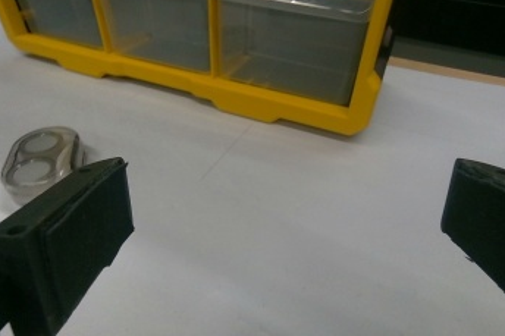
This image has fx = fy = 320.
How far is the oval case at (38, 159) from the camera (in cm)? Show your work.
Physical size ≈ 5.1 cm
Edge pixels: (4, 182), (77, 134)
Size in the image = √((77 - 4)² + (182 - 134)²) = 87 px
Distance from the camera = focal length · physical size / size in the image = 320 · 5.1 / 87 = 18.8 cm
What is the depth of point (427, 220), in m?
0.193
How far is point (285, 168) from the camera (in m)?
0.228
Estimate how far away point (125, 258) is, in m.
0.164
